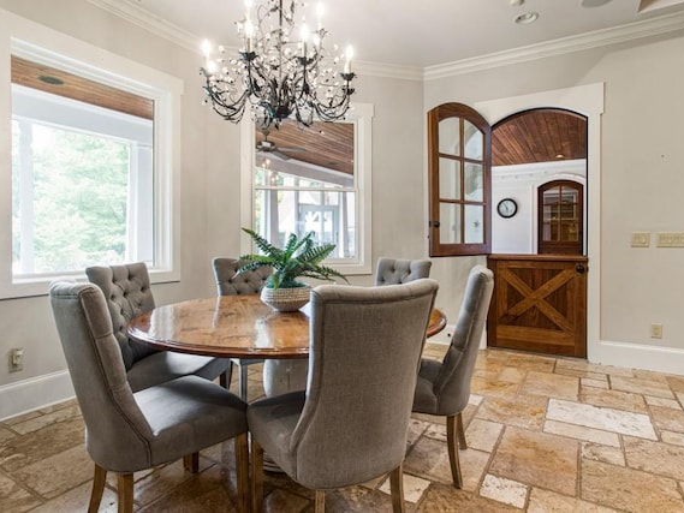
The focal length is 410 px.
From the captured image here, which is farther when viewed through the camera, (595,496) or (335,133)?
(335,133)

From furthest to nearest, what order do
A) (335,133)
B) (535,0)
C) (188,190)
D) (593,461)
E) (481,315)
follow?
(335,133), (188,190), (535,0), (593,461), (481,315)

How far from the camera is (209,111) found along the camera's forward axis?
3.78 meters

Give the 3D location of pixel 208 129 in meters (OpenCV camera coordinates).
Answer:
(-1.23, -1.18, 3.78)

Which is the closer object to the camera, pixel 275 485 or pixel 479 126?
pixel 275 485

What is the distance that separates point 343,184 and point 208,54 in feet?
7.27

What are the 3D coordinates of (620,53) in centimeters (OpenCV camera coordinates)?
(238, -174, 349)

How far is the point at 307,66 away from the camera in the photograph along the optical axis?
2.16 metres

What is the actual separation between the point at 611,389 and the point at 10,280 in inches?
164

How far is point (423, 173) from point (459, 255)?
1.00 meters

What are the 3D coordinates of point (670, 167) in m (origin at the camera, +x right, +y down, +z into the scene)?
(2.69, -0.73, 3.34)

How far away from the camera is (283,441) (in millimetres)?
1340

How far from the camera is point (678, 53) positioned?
3.29 m

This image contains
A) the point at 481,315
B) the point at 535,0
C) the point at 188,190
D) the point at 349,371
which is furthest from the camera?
the point at 188,190

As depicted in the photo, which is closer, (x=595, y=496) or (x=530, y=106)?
(x=595, y=496)

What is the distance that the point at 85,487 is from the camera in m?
1.83

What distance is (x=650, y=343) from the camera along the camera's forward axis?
347cm

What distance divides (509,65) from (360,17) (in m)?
1.62

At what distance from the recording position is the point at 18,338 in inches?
102

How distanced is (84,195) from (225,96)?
4.79 ft

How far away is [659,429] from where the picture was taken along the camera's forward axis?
2404mm

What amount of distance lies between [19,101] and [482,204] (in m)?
3.83

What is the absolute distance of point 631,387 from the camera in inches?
121
